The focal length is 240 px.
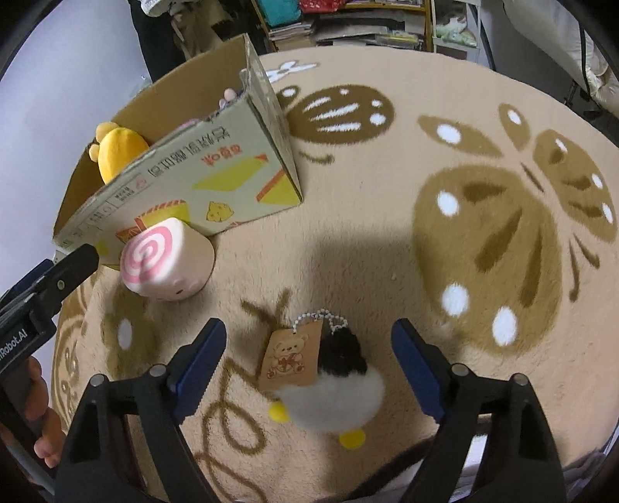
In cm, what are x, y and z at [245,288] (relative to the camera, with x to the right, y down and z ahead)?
(-5.0, 2.5, 18.2)

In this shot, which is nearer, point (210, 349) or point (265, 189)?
point (210, 349)

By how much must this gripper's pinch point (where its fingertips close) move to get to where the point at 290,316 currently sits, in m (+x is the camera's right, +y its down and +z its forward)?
(-0.014, 0.006, 0.036)

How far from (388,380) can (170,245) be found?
0.18 metres

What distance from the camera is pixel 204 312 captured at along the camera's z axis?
0.598 ft

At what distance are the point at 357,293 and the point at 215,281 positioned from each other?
0.381 feet

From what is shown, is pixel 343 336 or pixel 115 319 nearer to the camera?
pixel 343 336

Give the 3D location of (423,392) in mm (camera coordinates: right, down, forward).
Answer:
(42, 51, 71)

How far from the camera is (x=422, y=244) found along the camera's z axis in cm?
15.8

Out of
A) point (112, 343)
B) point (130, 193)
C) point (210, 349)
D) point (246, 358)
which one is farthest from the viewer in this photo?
point (112, 343)

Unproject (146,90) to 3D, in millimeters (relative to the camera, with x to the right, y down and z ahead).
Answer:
(-171, -174, 159)

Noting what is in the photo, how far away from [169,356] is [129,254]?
0.10m

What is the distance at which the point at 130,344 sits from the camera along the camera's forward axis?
19.1 cm

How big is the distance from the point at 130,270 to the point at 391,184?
0.735 feet

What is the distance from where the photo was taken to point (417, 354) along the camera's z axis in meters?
0.08

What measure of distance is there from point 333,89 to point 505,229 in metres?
0.24

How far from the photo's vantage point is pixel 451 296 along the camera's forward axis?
14.1 centimetres

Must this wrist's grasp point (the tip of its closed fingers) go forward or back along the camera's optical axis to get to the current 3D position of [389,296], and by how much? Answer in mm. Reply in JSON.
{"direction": "forward", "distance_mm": 23}

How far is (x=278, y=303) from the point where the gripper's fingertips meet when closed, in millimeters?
48

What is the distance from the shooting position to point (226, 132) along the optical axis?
0.358 ft

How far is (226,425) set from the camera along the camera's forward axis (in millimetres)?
144

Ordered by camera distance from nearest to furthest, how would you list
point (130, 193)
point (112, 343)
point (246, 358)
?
point (130, 193)
point (246, 358)
point (112, 343)

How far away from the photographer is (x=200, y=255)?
177 millimetres

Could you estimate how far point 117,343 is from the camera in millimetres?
195

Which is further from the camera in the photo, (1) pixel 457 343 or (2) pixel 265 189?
(2) pixel 265 189

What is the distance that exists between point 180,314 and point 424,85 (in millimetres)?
376

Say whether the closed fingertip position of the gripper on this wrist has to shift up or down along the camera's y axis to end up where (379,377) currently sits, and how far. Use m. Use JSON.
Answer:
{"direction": "down", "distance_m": 0.040}
